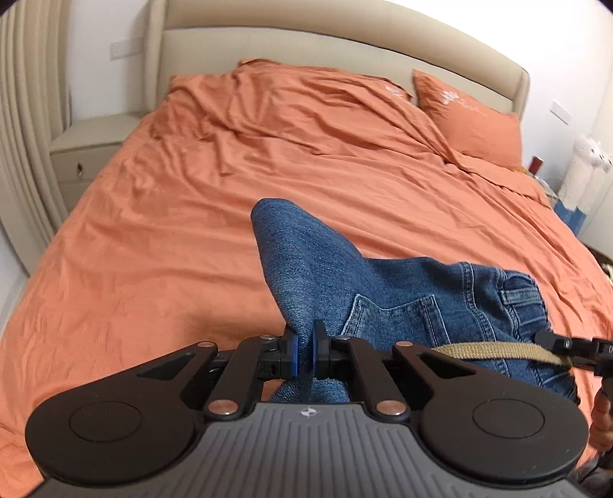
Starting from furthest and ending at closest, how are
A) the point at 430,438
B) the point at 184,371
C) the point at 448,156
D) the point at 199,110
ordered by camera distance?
the point at 448,156 > the point at 199,110 > the point at 184,371 > the point at 430,438

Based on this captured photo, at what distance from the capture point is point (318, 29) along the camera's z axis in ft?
2.845

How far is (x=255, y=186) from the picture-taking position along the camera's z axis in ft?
1.804

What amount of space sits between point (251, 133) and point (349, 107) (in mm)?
321

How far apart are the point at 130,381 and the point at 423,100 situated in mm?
1309

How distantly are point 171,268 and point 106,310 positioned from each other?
110mm

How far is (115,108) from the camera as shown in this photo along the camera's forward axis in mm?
995

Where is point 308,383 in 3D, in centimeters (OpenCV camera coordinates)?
(0.1, 6.0, 12.5)

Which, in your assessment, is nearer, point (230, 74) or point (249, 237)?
point (249, 237)

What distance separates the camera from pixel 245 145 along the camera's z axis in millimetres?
677

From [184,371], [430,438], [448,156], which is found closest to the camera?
[430,438]

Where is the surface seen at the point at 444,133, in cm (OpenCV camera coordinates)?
(55.9, -49.8, 99.7)

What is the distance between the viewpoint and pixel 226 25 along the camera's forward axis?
796 millimetres

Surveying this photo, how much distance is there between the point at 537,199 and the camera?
3.092ft

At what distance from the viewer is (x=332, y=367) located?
99 mm

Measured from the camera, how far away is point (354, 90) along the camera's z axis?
2.589 feet

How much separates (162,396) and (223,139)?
705 mm

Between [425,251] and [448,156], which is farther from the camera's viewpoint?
[448,156]

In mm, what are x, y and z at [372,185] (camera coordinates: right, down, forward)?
(156, -167, 657)

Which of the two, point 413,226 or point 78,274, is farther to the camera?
point 413,226

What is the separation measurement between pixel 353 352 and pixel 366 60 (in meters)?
1.221

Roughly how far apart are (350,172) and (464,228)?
31.4 cm

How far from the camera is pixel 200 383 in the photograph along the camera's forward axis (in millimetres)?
75
